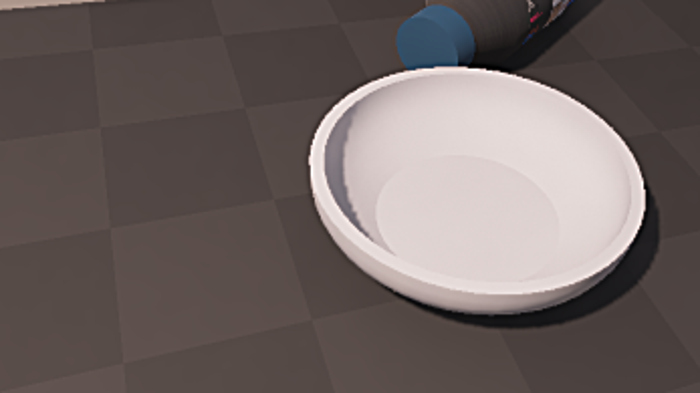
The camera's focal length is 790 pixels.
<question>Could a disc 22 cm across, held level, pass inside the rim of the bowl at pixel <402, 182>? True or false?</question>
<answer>False</answer>
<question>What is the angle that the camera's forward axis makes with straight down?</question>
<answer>46°</answer>
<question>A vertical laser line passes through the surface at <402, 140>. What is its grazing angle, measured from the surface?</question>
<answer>54°</answer>
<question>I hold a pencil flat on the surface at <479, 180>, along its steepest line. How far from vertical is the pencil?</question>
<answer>90°</answer>
